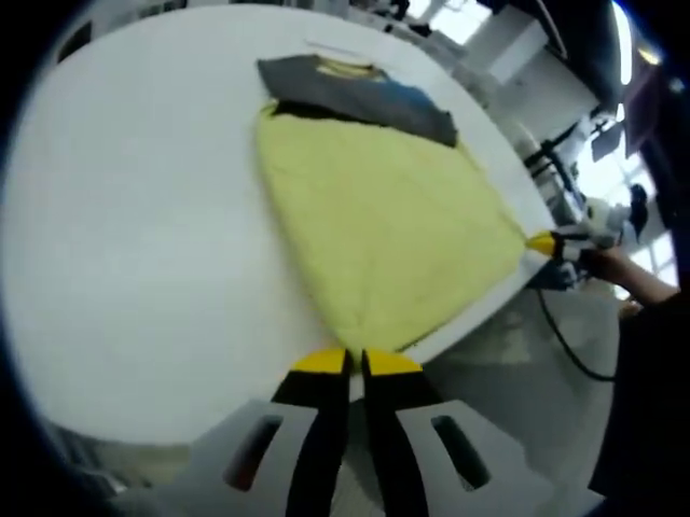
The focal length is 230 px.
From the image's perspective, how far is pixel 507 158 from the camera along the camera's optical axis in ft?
1.681

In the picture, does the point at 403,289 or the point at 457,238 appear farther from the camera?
the point at 457,238

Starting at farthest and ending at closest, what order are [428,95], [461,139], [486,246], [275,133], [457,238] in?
[428,95], [461,139], [486,246], [457,238], [275,133]

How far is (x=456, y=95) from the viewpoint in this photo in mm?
583

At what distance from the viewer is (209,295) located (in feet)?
0.396

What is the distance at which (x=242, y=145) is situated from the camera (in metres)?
0.170

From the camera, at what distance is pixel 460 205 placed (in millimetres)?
267

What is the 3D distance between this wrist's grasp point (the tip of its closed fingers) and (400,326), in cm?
4.7

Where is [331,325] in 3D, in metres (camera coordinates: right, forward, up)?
(-0.014, 0.141, -0.047)

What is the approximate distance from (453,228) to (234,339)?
0.230 m

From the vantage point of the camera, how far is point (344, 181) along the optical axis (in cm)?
19.3

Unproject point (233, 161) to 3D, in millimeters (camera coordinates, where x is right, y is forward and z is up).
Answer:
(-100, 161, 76)

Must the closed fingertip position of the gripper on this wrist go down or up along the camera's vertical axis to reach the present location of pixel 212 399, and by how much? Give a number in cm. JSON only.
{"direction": "down", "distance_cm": 3.7}

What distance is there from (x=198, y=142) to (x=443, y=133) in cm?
36.3

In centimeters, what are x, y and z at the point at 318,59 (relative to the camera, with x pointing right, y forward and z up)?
(-6.1, 29.0, 33.5)

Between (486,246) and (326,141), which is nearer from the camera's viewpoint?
(326,141)

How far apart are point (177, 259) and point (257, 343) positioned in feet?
0.251

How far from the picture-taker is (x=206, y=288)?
0.121 meters

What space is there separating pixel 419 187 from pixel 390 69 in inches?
16.09

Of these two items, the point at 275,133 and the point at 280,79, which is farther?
the point at 280,79

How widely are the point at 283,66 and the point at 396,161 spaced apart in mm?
232

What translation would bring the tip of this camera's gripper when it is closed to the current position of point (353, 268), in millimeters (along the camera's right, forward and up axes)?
(2, 36, 39)

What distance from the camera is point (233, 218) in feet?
0.477

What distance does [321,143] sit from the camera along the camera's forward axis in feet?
0.664

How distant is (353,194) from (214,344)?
15.5 centimetres

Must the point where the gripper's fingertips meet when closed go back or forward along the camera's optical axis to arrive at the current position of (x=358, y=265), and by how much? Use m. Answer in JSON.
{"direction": "forward", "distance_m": 0.039}

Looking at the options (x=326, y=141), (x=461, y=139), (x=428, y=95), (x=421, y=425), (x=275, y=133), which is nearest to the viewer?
(x=421, y=425)
